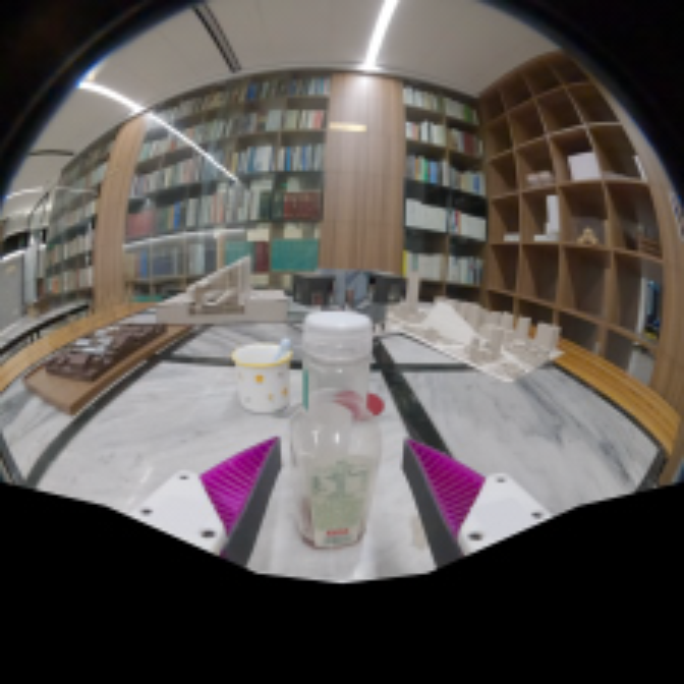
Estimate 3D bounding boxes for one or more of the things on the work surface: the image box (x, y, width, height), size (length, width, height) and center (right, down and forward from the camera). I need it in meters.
- clear plastic bottle: [290, 388, 92, 162]; [0.060, 0.030, 0.158]; [-0.006, 0.112, 0.176] m

